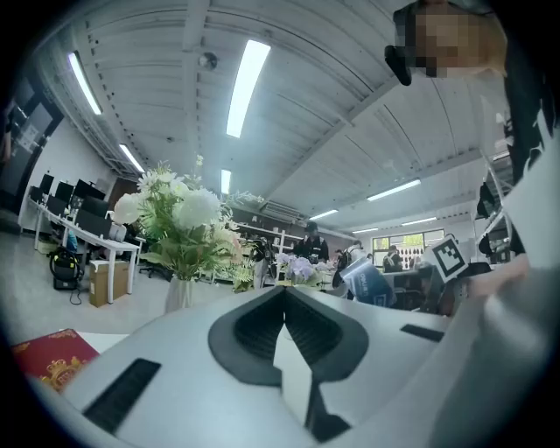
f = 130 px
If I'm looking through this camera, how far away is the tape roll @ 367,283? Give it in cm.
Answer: Somewhere near 15.5 centimeters.
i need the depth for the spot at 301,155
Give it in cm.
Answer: That's 230.1 centimeters.
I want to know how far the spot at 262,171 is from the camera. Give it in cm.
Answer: 292.6 centimeters or so.
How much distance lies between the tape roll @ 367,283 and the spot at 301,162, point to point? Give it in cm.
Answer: roughly 251.7 centimeters
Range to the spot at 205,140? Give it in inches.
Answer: Looks like 81.7 inches.
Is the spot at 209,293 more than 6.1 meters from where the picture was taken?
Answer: No
